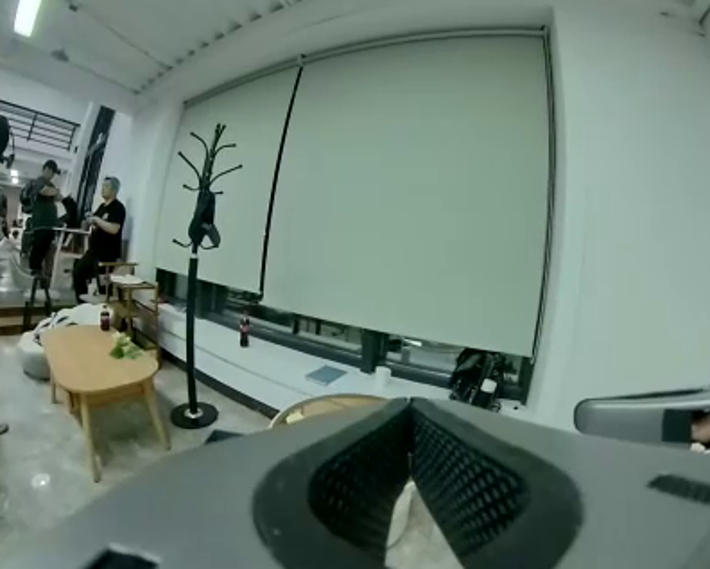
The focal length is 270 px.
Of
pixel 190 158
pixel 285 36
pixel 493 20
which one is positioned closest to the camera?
pixel 493 20

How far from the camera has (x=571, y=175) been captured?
883mm

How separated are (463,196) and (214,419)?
197.0cm

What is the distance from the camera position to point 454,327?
1.33 metres

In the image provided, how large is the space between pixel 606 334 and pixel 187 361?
2213 millimetres

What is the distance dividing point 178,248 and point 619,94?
3480 mm

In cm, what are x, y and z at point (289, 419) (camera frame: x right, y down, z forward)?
(-25.5, 50.2, 97.7)

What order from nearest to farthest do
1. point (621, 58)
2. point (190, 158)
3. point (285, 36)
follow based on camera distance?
point (621, 58) → point (285, 36) → point (190, 158)

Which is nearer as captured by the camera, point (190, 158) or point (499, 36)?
point (499, 36)

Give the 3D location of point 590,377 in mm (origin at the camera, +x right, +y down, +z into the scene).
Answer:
(1016, 440, 889)

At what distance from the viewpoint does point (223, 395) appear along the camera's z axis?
1.90 metres

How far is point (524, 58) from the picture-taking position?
42.28 inches

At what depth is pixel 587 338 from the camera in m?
0.90

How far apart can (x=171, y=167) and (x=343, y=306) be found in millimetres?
2612

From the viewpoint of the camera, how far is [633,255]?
2.550 feet

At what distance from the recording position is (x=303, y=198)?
175.4 centimetres

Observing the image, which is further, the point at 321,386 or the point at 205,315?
the point at 205,315

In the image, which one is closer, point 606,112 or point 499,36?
point 606,112

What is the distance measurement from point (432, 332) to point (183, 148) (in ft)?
9.94

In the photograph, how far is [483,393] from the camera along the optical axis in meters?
1.11

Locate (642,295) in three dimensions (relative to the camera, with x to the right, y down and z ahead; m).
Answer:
(1.217, 0.069, 0.766)

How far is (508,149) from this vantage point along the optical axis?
116.5 centimetres

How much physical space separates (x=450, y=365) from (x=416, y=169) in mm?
1255
